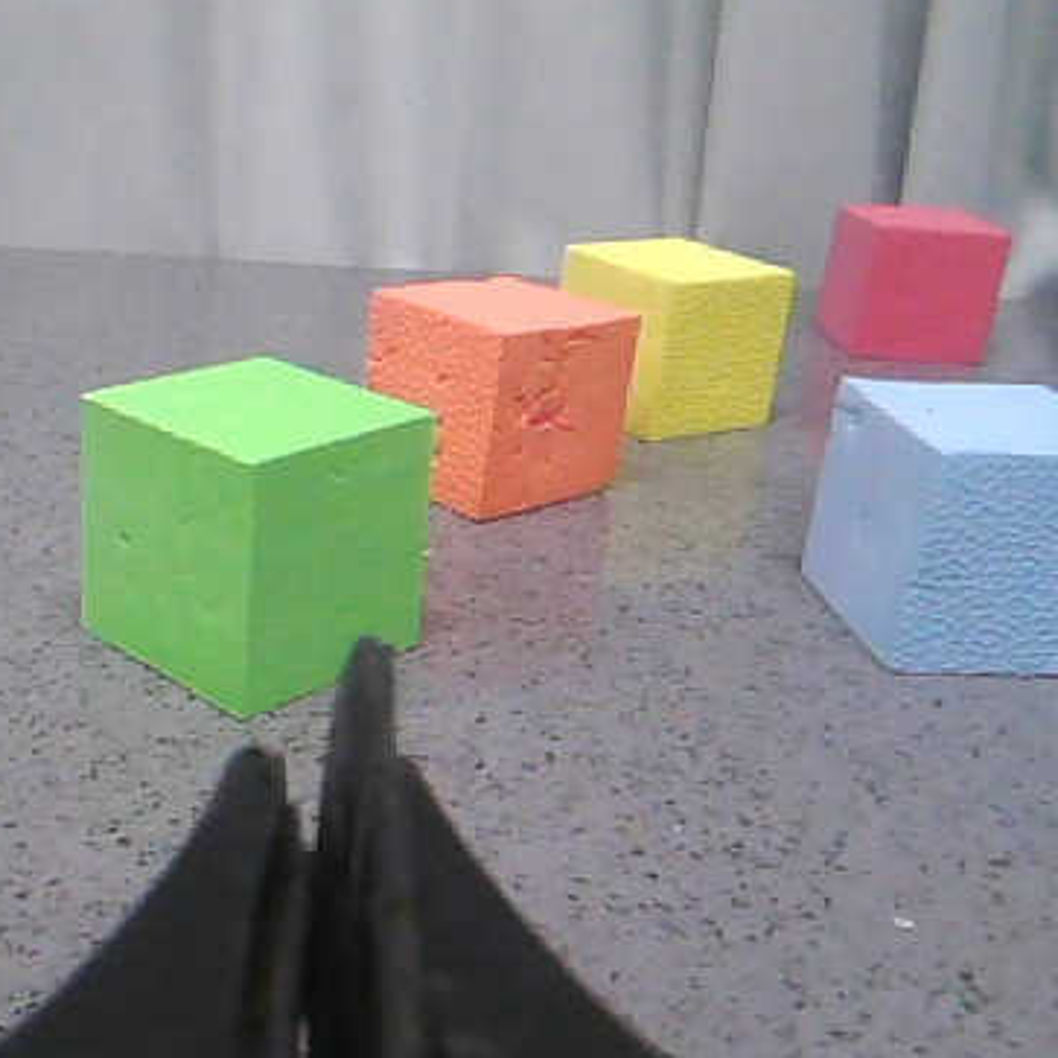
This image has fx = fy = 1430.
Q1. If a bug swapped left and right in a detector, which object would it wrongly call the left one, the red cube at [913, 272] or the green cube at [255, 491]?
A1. The red cube.

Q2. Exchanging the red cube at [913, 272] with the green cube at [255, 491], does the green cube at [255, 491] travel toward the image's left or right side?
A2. Right.

